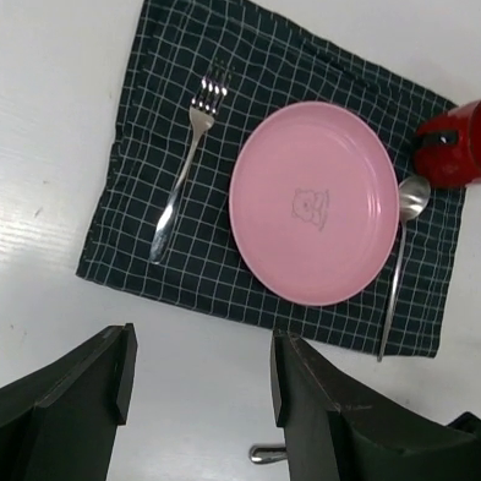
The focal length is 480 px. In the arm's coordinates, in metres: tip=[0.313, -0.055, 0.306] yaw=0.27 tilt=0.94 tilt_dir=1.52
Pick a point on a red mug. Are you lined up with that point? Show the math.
Red mug: pixel (454, 141)
Spot straight below the gripper: (80, 300)
Offset right in the image ≈ 0.356 m
Offset up in the image ≈ 0.161 m
Image right, in the arm's axes = (cos(yaw), sin(yaw)) = (cos(0.27), sin(0.27)) = (0.964, 0.267)
Image up, in the arm's axes = (-sin(yaw), cos(yaw)) = (-0.267, 0.964)
Move = offset right * image right + offset up * image up = 0.356 * (0.964, 0.267) + 0.161 * (-0.267, 0.964) = (0.300, 0.250) m
Goal = tip + move = (0.313, -0.055) + (0.300, 0.250) = (0.613, 0.195) m
Distance to move = sqrt(0.300^2 + 0.250^2) = 0.391 m
Lined up (within 0.02 m)? 0.391 >= 0.02, so no
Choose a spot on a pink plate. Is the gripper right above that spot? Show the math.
Pink plate: pixel (312, 189)
Spot straight below the gripper: (80, 300)
Offset right in the image ≈ 0.226 m
Offset up in the image ≈ 0.112 m
Image right, in the arm's axes = (cos(yaw), sin(yaw)) = (cos(0.27), sin(0.27)) = (0.964, 0.267)
Image up, in the arm's axes = (-sin(yaw), cos(yaw)) = (-0.267, 0.964)
Move = offset right * image right + offset up * image up = 0.226 * (0.964, 0.267) + 0.112 * (-0.267, 0.964) = (0.188, 0.168) m
Goal = tip + move = (0.313, -0.055) + (0.188, 0.168) = (0.501, 0.113) m
Distance to move = sqrt(0.188^2 + 0.168^2) = 0.252 m
Lined up (within 0.02 m)? 0.252 >= 0.02, so no
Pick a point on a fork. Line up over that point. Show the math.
Fork: pixel (203, 107)
Spot straight below the gripper: (80, 300)
Offset right in the image ≈ 0.108 m
Offset up in the image ≈ 0.179 m
Image right, in the arm's axes = (cos(yaw), sin(yaw)) = (cos(0.27), sin(0.27)) = (0.964, 0.267)
Image up, in the arm's axes = (-sin(yaw), cos(yaw)) = (-0.267, 0.964)
Move = offset right * image right + offset up * image up = 0.108 * (0.964, 0.267) + 0.179 * (-0.267, 0.964) = (0.056, 0.201) m
Goal = tip + move = (0.313, -0.055) + (0.056, 0.201) = (0.369, 0.146) m
Distance to move = sqrt(0.056^2 + 0.201^2) = 0.209 m
Lined up to begin with (within 0.02 m)? 0.209 >= 0.02, so no
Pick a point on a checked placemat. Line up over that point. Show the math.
Checked placemat: pixel (192, 27)
Spot straight below the gripper: (80, 300)
Offset right in the image ≈ 0.095 m
Offset up in the image ≈ 0.248 m
Image right, in the arm's axes = (cos(yaw), sin(yaw)) = (cos(0.27), sin(0.27)) = (0.964, 0.267)
Image up, in the arm's axes = (-sin(yaw), cos(yaw)) = (-0.267, 0.964)
Move = offset right * image right + offset up * image up = 0.095 * (0.964, 0.267) + 0.248 * (-0.267, 0.964) = (0.025, 0.264) m
Goal = tip + move = (0.313, -0.055) + (0.025, 0.264) = (0.338, 0.209) m
Distance to move = sqrt(0.025^2 + 0.264^2) = 0.265 m
Lined up to begin with (within 0.02 m)? 0.265 >= 0.02, so no
